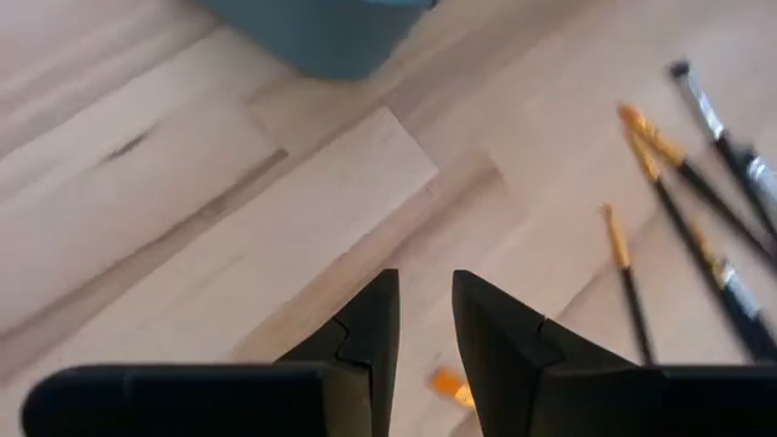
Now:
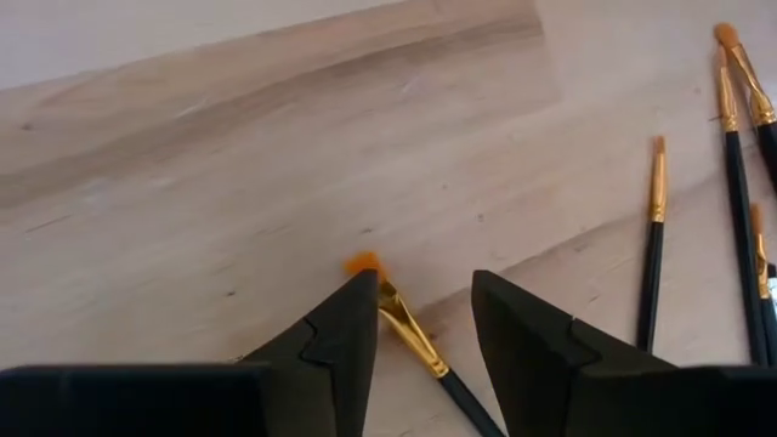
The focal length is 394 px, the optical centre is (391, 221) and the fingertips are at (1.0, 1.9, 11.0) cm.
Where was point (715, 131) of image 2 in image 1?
[645, 182]
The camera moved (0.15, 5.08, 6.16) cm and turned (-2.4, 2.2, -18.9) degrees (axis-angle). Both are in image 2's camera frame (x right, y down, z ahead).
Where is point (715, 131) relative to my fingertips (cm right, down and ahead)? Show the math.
Match in image 1: (645, 182)
Lens distortion: small
Corrected for the turn = (645, 182) rotated by (2.4, -2.2, 18.9) degrees = (626, 247)
Disparity in y = 247 − 131 = 116 px
Pixels from centre = 247 − 221 = 26 px
Depth = (focal length × move down − pixels from centre × move ahead) / disparity = (394 × 5.08 − 26 × 6.16) / 116 = (2001.52 − 160.16) / 116 = 1841.36 / 116 = 15.9 cm
Right of the camera ≈ 13.3 cm
Down from the camera ≈ -3.7 cm
Offset = (right, down, depth) − fingertips = (13.3, -3.7, 15.9) − (1.0, 1.9, 11.0) = (12.3, -5.6, 4.9) cm
Is that point where the fingertips would close? no
